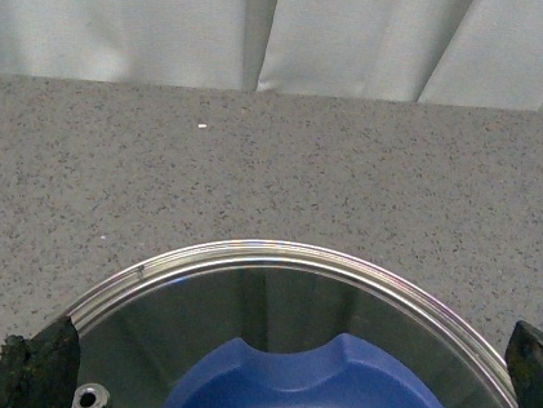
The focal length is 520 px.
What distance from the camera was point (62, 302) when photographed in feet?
0.818

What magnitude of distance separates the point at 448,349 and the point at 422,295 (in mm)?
19

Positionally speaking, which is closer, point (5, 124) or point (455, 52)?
point (5, 124)

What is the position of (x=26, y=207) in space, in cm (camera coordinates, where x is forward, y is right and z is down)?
(28.7, -14.0, 0.2)

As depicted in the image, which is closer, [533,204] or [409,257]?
[409,257]

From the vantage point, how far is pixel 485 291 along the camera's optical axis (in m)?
0.293

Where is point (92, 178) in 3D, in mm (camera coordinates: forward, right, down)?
(309, -109, -15)

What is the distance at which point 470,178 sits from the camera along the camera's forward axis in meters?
0.357

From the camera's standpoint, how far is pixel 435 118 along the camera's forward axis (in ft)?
1.304

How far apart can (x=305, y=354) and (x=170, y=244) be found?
189 mm

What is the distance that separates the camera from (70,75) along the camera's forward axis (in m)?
0.375

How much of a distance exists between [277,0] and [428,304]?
0.228 m

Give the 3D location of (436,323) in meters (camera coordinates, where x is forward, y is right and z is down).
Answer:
(0.161, 0.052, 0.037)

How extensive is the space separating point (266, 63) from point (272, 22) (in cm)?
2.8

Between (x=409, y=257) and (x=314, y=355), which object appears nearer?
(x=314, y=355)

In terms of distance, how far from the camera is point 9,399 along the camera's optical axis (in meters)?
0.070

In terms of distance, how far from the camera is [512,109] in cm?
41.9

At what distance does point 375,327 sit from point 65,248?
17.9 cm

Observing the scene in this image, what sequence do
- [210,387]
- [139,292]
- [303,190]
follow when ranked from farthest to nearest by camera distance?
[303,190] > [139,292] > [210,387]

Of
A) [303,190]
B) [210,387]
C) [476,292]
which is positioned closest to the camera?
[210,387]

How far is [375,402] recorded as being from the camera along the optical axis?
0.096 metres

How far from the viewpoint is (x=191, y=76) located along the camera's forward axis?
37.5 centimetres

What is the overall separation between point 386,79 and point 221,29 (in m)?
0.129
